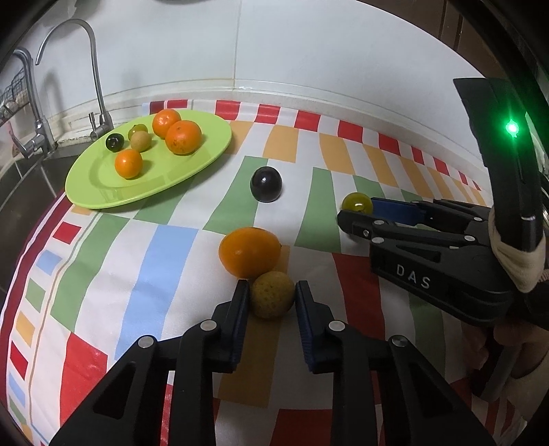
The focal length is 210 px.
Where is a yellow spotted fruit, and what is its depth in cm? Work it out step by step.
Pixel: (273, 299)
Endpoints: (271, 270), (274, 319)
Size in pixels = sqrt((274 - 271)**2 + (319 - 270)**2) = 49 px
Real size ~ 2.7 cm
Depth = focal length * real size / size in pixels = 210 * 2.7 / 49 = 11.6 cm
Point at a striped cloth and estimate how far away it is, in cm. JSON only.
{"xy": [164, 247], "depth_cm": 14.0}
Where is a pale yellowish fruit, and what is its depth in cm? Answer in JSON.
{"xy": [141, 141], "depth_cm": 20.1}
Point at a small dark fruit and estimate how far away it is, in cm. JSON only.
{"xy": [114, 141], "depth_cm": 20.0}
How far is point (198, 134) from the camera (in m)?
0.20
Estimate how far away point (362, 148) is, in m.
0.28
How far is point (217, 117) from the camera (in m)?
0.25
